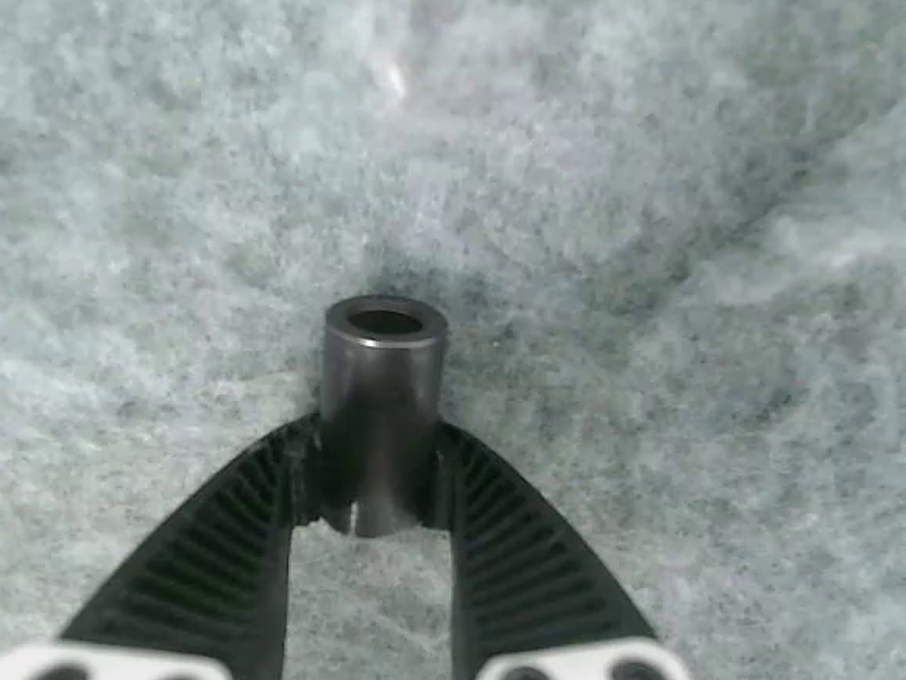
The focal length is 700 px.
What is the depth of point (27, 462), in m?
0.122
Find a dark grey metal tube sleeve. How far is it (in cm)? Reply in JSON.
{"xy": [384, 342], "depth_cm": 9.8}
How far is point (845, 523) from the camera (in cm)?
13.3
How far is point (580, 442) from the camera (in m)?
0.126
